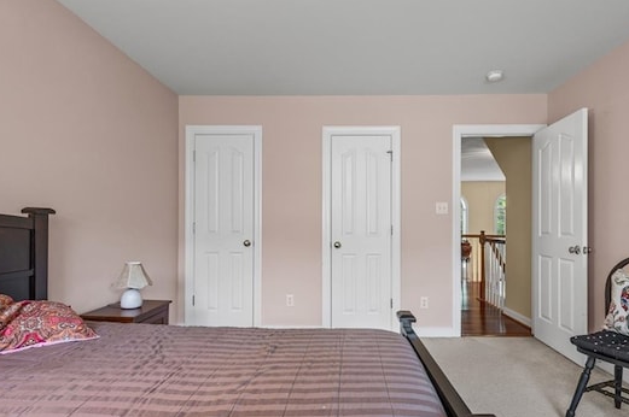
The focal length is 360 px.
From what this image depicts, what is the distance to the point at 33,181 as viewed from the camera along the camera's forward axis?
2.04m

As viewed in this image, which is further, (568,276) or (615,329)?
(568,276)

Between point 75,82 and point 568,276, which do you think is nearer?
point 75,82

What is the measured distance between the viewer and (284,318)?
3.62 meters

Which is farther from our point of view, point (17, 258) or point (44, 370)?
point (17, 258)

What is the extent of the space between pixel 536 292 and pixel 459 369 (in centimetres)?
122

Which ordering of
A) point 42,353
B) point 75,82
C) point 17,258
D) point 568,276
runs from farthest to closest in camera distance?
point 568,276, point 75,82, point 17,258, point 42,353

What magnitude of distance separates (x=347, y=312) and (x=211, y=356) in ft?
7.87

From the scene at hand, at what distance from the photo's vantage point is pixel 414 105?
3569 mm

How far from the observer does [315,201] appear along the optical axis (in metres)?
3.64

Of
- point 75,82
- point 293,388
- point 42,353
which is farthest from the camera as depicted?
point 75,82

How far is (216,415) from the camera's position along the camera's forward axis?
2.97 ft

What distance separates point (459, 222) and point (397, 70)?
1.56 metres

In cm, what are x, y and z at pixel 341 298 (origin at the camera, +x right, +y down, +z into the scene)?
(27, 89, 359)

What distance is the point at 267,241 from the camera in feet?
12.0

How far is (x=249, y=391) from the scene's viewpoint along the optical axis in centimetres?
103

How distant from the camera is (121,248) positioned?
2.80 metres

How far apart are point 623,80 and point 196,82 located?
11.1 feet

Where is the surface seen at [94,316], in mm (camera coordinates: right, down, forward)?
(-1325, 656, 2268)

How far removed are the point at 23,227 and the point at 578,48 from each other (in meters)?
3.65

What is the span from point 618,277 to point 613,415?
792 mm

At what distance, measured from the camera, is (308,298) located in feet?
11.8

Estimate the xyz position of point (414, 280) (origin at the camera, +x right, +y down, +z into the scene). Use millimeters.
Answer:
(991, 708, 3520)
